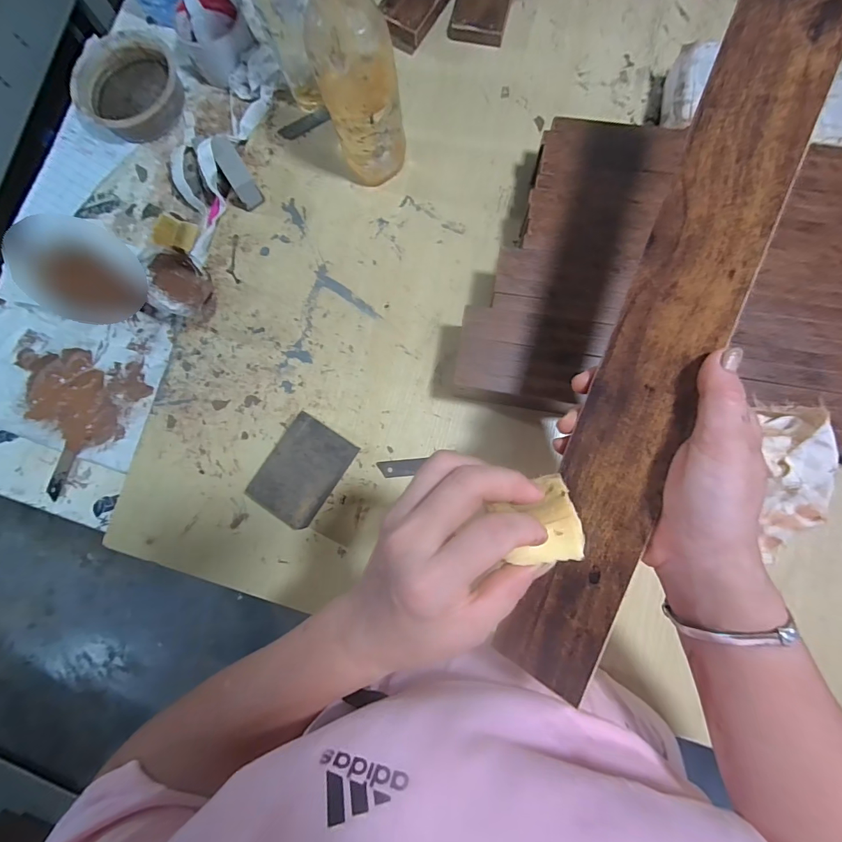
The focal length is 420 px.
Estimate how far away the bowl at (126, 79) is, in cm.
51.4
